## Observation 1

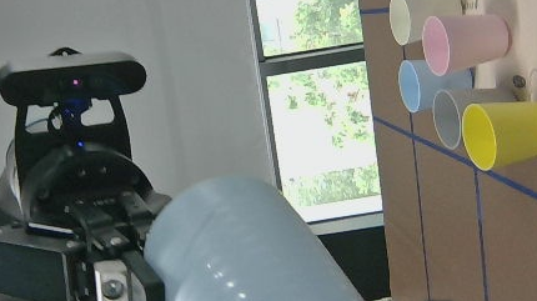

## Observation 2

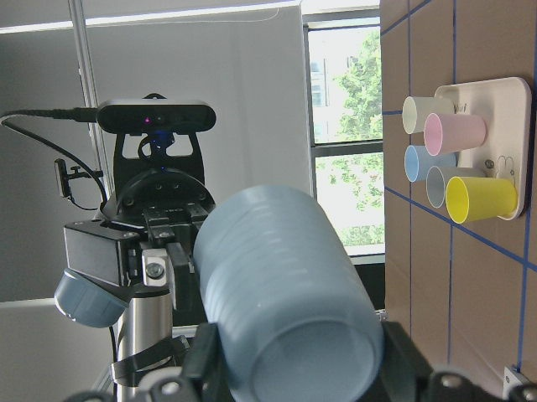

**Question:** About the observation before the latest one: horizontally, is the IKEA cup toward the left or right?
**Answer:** right

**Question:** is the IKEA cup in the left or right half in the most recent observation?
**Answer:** right

